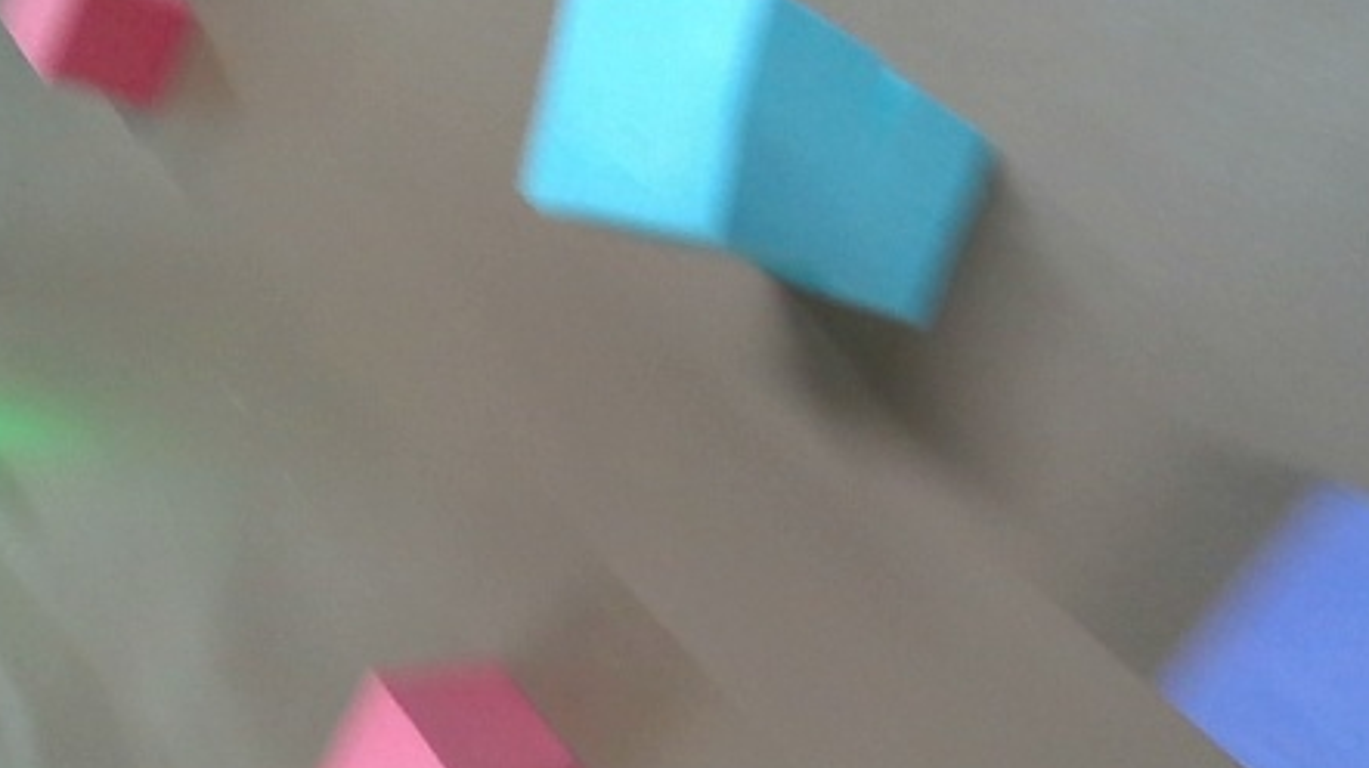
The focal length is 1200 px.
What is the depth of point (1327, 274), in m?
0.307
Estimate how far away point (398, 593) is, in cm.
50.0
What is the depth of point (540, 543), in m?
0.456
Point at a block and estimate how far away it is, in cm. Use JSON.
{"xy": [704, 119], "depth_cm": 27.1}
